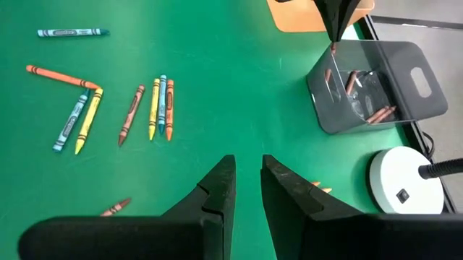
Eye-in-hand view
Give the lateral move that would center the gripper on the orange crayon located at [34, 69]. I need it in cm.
Left 26.8 cm.
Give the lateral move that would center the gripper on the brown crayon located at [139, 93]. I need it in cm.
Left 14.0 cm.
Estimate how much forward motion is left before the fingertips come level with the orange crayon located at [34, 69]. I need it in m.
About 0.216 m.
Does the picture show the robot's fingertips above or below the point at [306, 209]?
Above.
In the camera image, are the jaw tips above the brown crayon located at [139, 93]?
No.
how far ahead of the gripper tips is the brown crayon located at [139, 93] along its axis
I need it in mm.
About 231 mm.
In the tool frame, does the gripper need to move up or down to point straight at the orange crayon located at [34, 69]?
Up.
